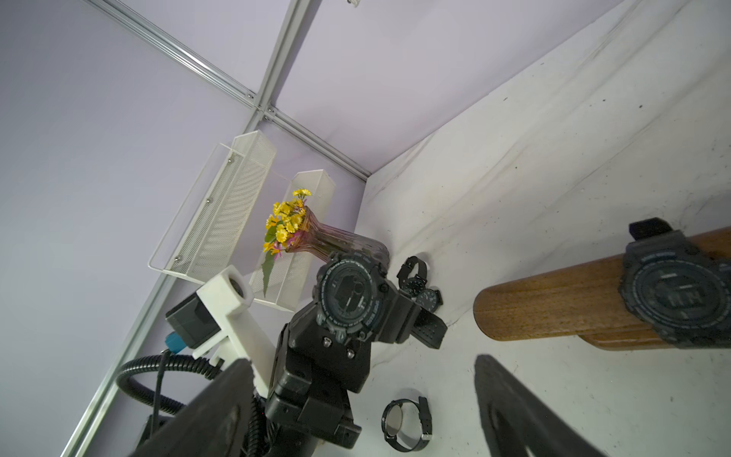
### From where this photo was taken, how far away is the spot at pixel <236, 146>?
639mm

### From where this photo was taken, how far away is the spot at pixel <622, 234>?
264mm

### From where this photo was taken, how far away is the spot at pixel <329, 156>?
858mm

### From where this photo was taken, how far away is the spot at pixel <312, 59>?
604mm

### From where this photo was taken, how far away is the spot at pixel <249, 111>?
726mm

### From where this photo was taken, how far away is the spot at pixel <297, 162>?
800mm

